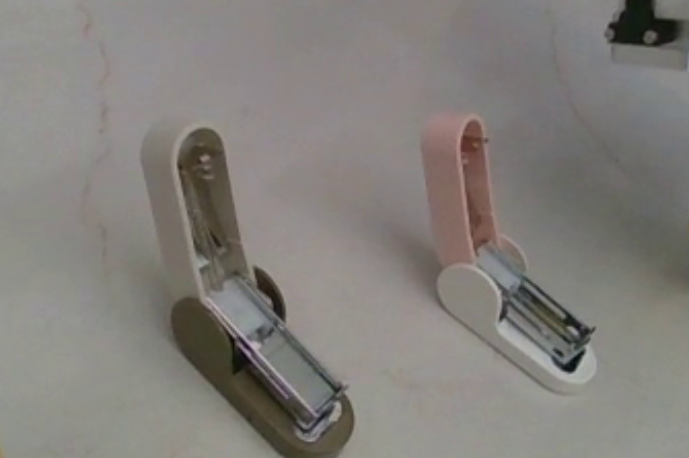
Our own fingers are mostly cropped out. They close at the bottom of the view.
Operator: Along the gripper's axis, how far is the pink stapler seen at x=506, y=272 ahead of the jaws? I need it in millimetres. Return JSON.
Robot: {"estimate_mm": 183}
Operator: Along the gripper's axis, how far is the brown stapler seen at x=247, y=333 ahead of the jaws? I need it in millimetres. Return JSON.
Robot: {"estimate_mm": 127}
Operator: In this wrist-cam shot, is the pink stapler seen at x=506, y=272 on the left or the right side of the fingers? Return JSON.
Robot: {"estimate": "right"}
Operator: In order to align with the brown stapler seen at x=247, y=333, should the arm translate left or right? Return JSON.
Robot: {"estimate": "left"}
